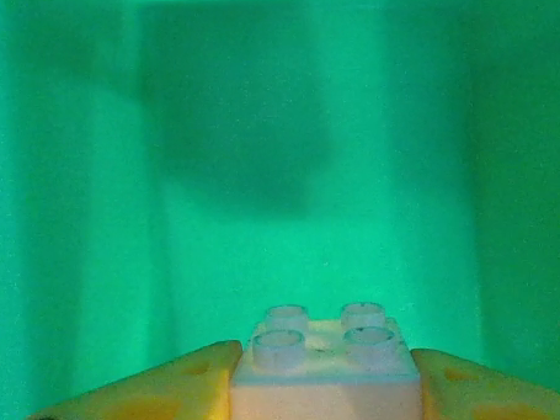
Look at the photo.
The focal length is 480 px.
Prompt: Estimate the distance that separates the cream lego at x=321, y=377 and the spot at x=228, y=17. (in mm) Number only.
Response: 113

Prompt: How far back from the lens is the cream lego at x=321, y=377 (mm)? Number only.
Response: 77

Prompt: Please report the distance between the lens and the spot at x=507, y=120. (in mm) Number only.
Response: 127

